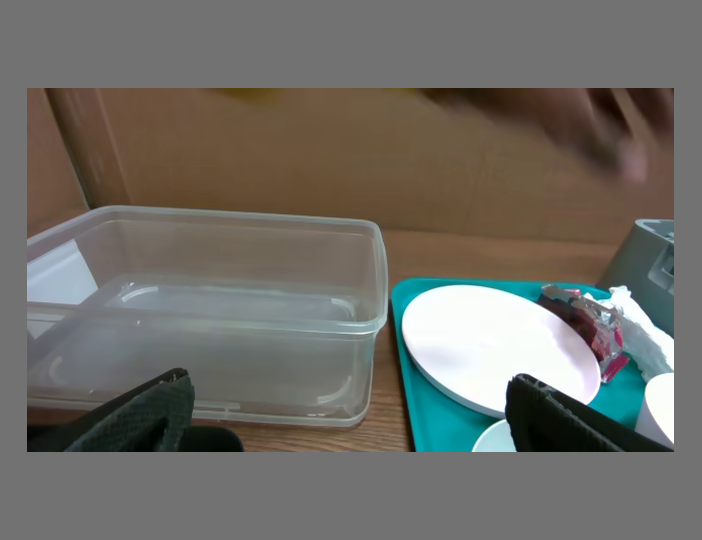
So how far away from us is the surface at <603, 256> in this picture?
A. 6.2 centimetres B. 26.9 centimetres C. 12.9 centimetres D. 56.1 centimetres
D. 56.1 centimetres
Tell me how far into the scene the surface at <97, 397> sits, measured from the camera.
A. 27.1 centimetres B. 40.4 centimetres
A. 27.1 centimetres
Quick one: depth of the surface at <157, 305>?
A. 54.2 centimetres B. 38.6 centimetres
B. 38.6 centimetres
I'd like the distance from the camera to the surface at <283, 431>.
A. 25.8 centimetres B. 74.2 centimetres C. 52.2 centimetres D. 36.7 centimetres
A. 25.8 centimetres
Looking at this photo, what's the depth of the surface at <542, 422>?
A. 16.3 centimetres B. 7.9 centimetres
B. 7.9 centimetres
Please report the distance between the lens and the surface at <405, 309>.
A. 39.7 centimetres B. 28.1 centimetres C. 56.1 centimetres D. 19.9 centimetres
A. 39.7 centimetres
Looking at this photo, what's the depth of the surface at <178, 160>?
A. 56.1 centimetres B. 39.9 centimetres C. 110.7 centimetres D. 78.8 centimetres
A. 56.1 centimetres
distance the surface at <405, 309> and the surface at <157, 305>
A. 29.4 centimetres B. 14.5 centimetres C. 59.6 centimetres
A. 29.4 centimetres
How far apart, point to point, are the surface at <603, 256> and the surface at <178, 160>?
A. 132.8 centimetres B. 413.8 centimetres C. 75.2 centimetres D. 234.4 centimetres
C. 75.2 centimetres
